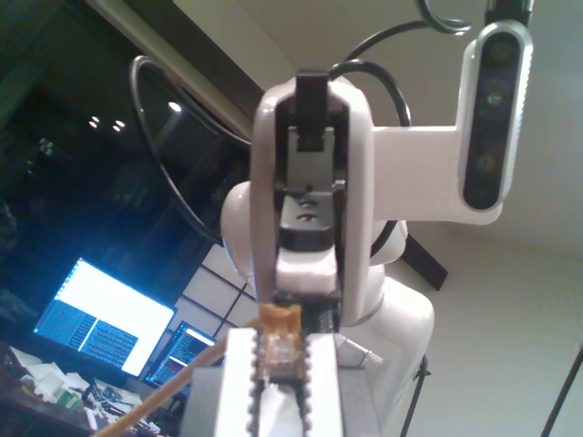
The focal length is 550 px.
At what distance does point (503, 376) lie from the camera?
288.7 cm

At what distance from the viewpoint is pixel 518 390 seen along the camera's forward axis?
9.155ft

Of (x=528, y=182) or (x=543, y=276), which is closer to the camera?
(x=528, y=182)

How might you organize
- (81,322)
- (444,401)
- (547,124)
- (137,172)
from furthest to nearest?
(137,172)
(444,401)
(81,322)
(547,124)

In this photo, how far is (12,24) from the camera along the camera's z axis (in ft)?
9.224

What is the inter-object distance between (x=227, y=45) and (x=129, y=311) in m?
1.388

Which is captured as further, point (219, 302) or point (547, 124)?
point (219, 302)

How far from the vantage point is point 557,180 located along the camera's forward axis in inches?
100.92

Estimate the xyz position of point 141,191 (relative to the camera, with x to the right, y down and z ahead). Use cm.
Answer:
(-90.0, -18.5, 332.5)

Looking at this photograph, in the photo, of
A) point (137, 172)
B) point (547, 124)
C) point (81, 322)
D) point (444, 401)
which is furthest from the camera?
point (137, 172)

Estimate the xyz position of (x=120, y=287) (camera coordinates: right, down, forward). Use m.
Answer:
(-0.824, 0.310, 2.678)

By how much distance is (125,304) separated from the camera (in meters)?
2.670

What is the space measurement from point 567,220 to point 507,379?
856mm

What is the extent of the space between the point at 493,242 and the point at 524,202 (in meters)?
0.627

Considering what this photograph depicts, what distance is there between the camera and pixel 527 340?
2.912 meters

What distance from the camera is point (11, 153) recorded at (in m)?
3.021

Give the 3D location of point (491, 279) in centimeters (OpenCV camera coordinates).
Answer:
(117.1, 33.2, 329.1)

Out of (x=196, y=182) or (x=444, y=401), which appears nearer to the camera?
(x=444, y=401)

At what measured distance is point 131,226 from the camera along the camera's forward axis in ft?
10.801

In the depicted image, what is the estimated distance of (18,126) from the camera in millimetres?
3029

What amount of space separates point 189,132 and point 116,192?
60.2 cm

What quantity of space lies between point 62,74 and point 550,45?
8.059 feet

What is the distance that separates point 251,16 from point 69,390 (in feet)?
6.461
